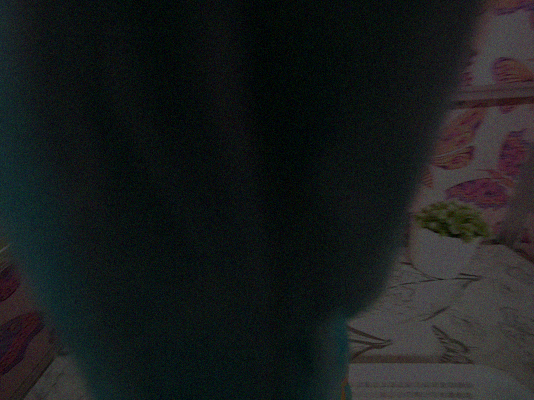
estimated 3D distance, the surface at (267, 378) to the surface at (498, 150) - 33 inches.
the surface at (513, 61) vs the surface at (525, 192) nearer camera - The surface at (513, 61).
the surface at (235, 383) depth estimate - 3 inches.
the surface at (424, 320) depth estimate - 19 inches.
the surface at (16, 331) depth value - 17 inches.
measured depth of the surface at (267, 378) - 3 inches.
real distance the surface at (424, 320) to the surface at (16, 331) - 33 inches.
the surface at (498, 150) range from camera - 24 inches.
